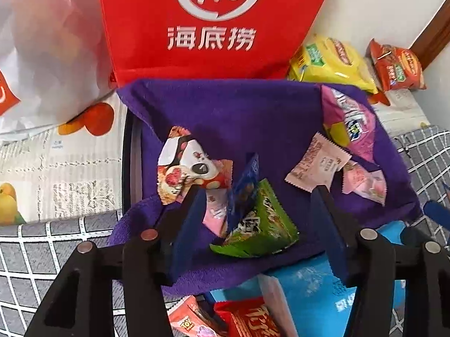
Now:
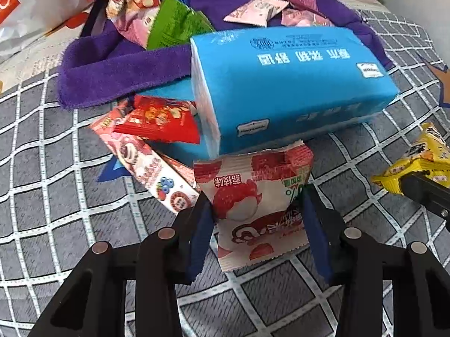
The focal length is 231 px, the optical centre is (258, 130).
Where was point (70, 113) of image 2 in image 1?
hidden
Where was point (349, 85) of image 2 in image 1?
hidden
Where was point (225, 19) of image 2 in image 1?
[287, 179]
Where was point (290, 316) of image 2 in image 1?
out of view
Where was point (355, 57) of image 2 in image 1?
hidden
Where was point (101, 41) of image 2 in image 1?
[149, 208]
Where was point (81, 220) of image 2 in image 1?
out of view
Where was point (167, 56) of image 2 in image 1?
[246, 273]
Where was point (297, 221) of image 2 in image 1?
out of view
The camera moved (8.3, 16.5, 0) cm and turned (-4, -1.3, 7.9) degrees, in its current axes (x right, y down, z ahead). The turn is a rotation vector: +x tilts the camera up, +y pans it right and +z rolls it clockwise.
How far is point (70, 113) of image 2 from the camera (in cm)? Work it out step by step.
In image 1: hidden, so can't triangulate
Depth by eye ≈ 16.1 cm
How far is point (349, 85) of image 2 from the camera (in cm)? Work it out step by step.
In image 1: hidden, so can't triangulate
Depth by eye ≈ 15.5 cm
